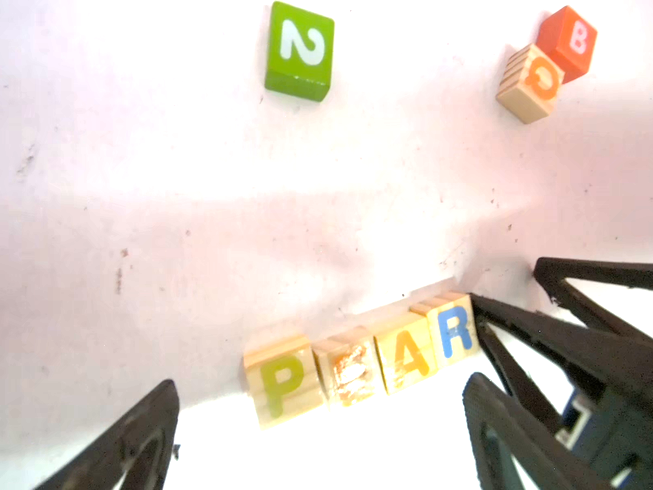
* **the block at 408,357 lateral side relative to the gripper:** right
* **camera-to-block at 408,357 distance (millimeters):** 136
